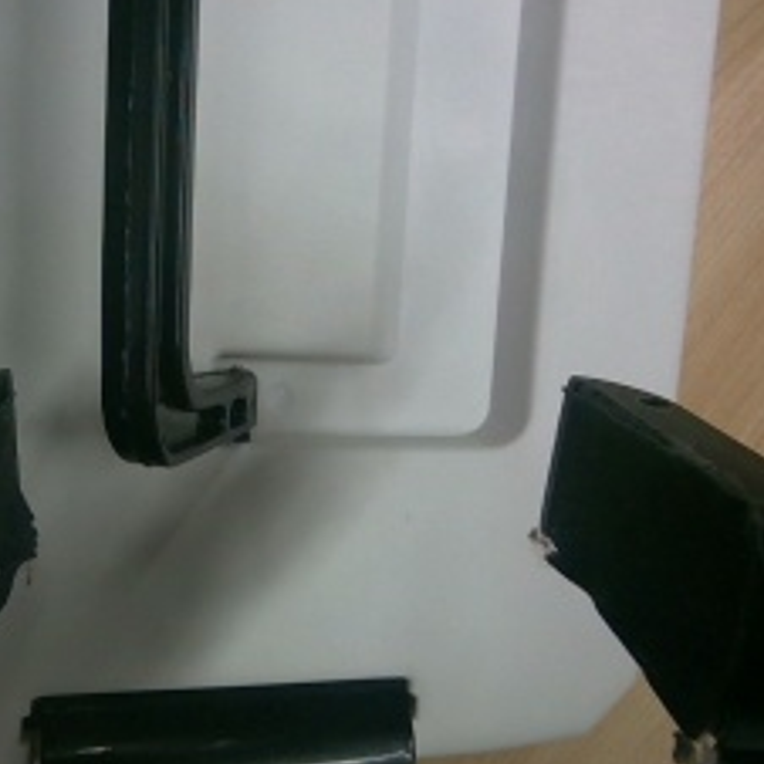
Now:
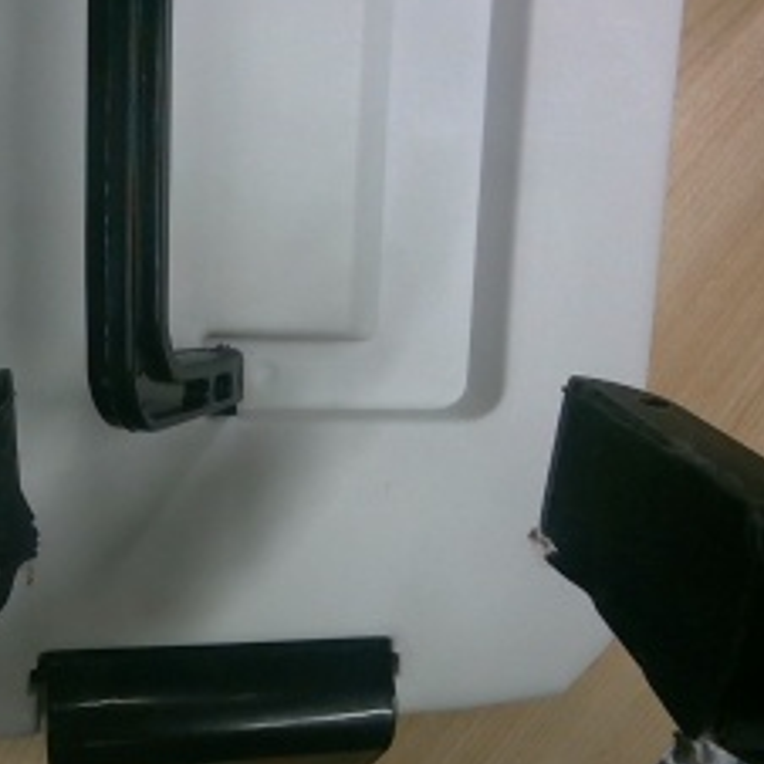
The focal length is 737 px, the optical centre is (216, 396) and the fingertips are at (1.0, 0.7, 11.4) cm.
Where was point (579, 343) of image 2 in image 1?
[606, 364]
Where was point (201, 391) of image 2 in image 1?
[216, 418]
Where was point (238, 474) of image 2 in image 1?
[250, 503]
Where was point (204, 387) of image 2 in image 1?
[220, 413]
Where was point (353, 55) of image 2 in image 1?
[377, 61]
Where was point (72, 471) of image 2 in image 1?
[77, 500]
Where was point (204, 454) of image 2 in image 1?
[215, 483]
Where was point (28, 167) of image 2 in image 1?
[31, 172]
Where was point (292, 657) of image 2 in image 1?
[304, 699]
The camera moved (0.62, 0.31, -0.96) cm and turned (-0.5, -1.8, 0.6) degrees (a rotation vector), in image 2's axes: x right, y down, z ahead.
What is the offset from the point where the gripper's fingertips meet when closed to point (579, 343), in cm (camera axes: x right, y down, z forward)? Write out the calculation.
In image 1: (606, 364)
Lens distortion: small
With the camera's turn undone = (606, 364) rotated by (0.5, 1.8, -0.6) degrees = (636, 353)
Shift in x = 636 − 579 = 57 px
Pixels from centre = 636 − 216 = 420 px
Depth = (focal length × move right − pixels from centre × move ahead) ÷ shift = (737 × 0.62 − 420 × (-0.96)) ÷ 57 = (456.94 − (-403.2)) ÷ 57 = 860.14 ÷ 57 = 15.1 cm
Right of the camera = (x − centre x) × depth ÷ focal length = (579 − 216) × 15.1 ÷ 737 = 7.4 cm
Down from the camera = (y − centre y) × depth ÷ focal length = (343 − 396) × 15.1 ÷ 737 = -1.1 cm
From the fingertips = (right, down, depth) − fingertips = (7.4, -1.1, 15.1) − (1.0, 0.7, 11.4) = (6.4, -1.8, 3.7) cm
Between the fingers? no
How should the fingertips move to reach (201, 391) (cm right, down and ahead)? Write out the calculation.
In image 1: (216, 418)
Lens distortion: small
With the camera's turn undone = (216, 418) rotated by (0.5, 1.8, -0.6) degrees = (239, 411)
Shift in x = 239 − 201 = 38 px
Pixels from centre = 239 − 216 = 23 px
Depth = (focal length × move right − pixels from centre × move ahead) ÷ shift = (737 × 0.62 − 23 × (-0.96)) ÷ 38 = (456.94 − (-22.08)) ÷ 38 = 479.02 ÷ 38 = 12.6 cm
Right of the camera = (x − centre x) × depth ÷ focal length = (201 − 216) × 12.6 ÷ 737 = -0.3 cm
Down from the camera = (y − centre y) × depth ÷ focal length = (391 − 396) × 12.6 ÷ 737 = -0.1 cm
From the fingertips = (right, down, depth) − fingertips = (-0.3, -0.1, 12.6) − (1.0, 0.7, 11.4) = (-1.3, -0.8, 1.2) cm
Between the fingers? maybe
